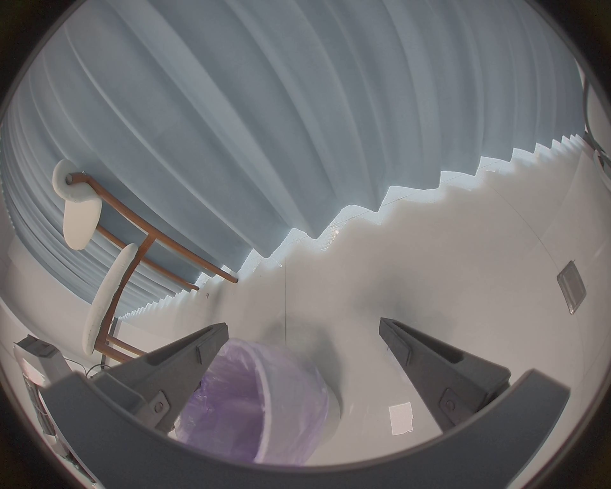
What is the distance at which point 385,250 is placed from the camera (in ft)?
1.48

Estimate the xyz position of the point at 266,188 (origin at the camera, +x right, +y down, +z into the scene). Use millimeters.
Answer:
(-120, -176, 492)

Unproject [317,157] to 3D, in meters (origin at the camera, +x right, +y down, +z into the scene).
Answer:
(0.036, -0.250, 0.439)

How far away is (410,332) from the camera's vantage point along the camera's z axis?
0.238ft

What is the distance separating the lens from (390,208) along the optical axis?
0.52 metres

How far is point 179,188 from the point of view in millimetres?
436

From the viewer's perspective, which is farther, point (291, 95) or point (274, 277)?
point (274, 277)

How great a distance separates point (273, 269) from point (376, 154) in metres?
0.52

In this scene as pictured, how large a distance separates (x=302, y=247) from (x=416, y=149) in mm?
496

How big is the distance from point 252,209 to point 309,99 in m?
0.35

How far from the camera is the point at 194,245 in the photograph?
21.99 inches

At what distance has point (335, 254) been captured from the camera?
0.53 meters

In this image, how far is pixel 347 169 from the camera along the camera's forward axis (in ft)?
1.45

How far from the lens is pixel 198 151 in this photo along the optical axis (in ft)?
1.15

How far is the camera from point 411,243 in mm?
420

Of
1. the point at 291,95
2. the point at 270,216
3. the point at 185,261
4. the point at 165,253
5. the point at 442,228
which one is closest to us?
the point at 291,95

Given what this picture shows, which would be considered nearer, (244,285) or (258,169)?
(258,169)

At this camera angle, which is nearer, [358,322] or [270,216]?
[358,322]

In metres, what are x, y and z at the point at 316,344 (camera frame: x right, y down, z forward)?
(0.029, 0.260, 0.389)

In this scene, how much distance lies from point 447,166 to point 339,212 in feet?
1.38

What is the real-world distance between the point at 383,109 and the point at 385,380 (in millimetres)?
643

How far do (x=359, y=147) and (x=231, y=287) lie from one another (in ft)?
2.33

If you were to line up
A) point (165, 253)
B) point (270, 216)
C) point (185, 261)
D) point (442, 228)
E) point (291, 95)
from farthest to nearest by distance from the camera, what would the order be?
point (185, 261), point (165, 253), point (270, 216), point (442, 228), point (291, 95)
